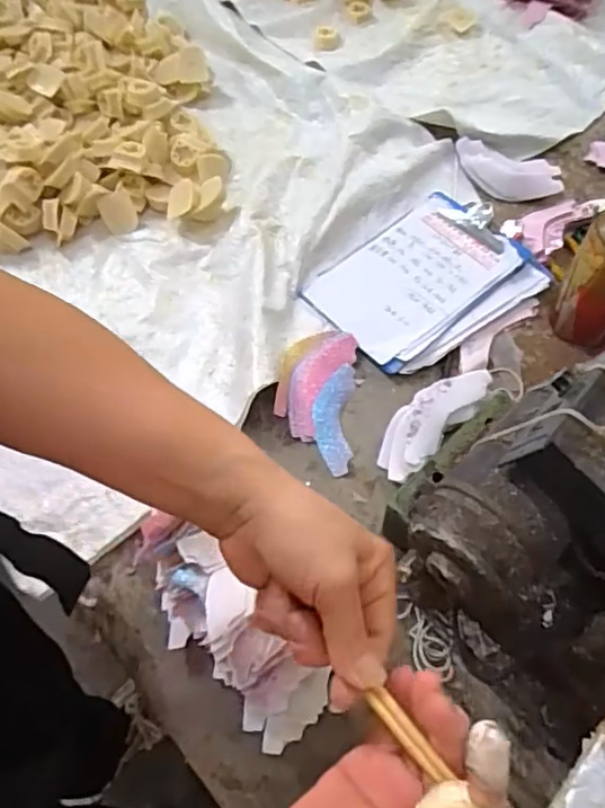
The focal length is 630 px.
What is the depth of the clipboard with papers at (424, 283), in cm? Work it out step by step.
Edge pixels: (359, 350), (513, 240)
Physical size ≈ 20.9 cm
Apparent size = √((513 - 359)² + (350 - 240)²) = 189 px
Distance = focal length · physical size / apparent size = 630 · 20.9 / 189 = 69.7 cm
